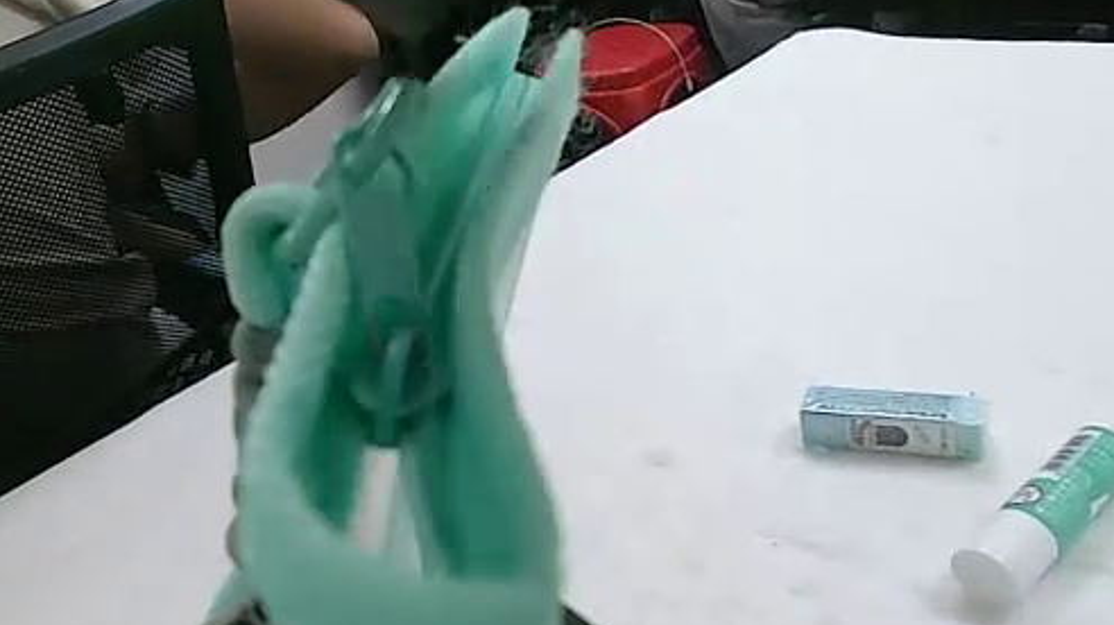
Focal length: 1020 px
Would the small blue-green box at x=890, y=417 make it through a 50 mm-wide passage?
Yes
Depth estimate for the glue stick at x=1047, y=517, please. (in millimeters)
Close to 291 mm.
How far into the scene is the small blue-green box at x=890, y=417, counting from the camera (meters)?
Estimated at 0.336 m.
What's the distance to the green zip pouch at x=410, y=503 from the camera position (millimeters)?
About 107 mm.
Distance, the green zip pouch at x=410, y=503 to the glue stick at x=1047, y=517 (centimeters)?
My estimate is 25.6 cm.
